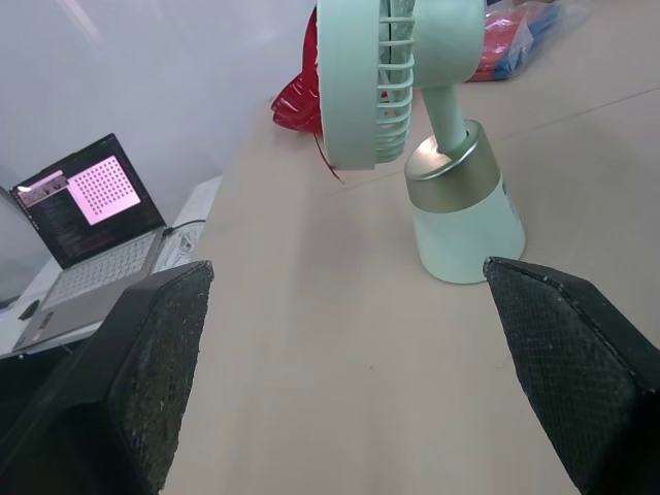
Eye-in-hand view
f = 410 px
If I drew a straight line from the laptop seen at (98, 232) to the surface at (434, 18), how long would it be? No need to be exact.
approx. 870 millimetres
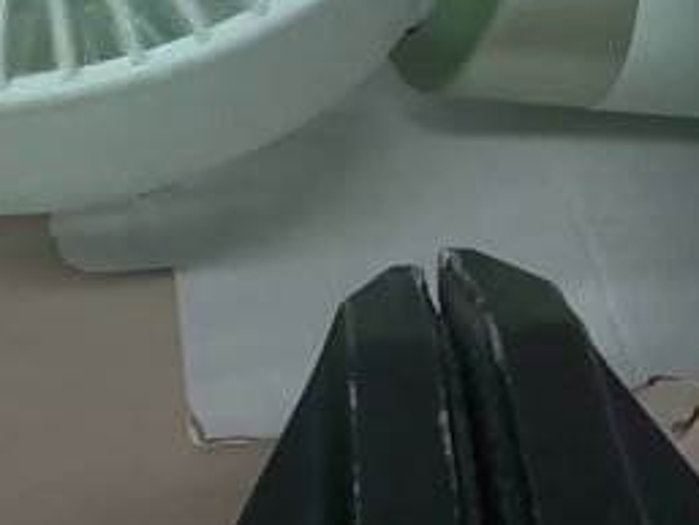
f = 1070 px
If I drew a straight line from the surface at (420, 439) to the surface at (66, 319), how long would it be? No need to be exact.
approx. 130 millimetres
